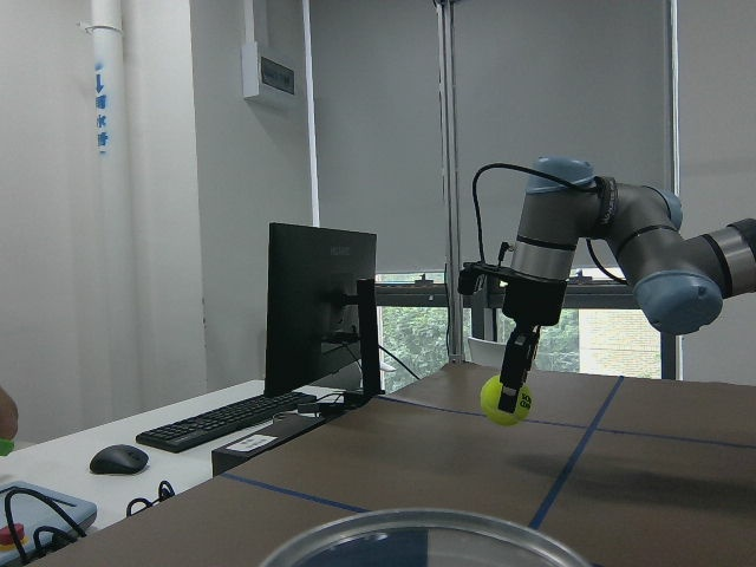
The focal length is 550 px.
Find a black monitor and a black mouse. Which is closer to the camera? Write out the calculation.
Black monitor: pixel (321, 268), depth ≈ 113.9 cm
Black mouse: pixel (116, 460), depth ≈ 100.8 cm
Compare the depths: 100.8 < 113.9
Answer: black mouse
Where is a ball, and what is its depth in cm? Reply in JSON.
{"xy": [491, 389], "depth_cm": 72.8}
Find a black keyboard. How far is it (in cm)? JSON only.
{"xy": [180, 436], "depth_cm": 115.1}
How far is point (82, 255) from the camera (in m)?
2.383
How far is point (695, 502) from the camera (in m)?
0.601
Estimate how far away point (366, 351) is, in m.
1.199
